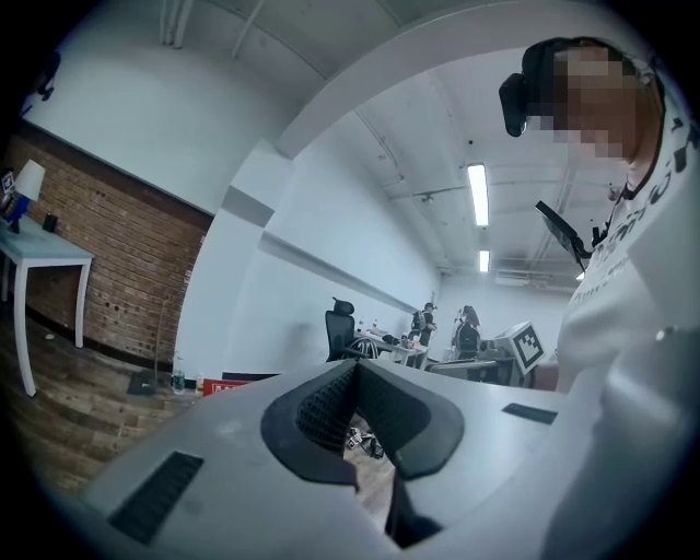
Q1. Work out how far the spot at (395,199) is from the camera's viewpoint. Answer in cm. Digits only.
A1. 272.2

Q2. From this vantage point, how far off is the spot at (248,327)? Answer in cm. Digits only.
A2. 141.7

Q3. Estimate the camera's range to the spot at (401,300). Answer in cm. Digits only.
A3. 334.0

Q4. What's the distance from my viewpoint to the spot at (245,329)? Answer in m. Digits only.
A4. 1.392

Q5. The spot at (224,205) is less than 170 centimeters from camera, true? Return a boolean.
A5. True

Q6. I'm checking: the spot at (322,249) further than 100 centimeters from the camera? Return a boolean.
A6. True

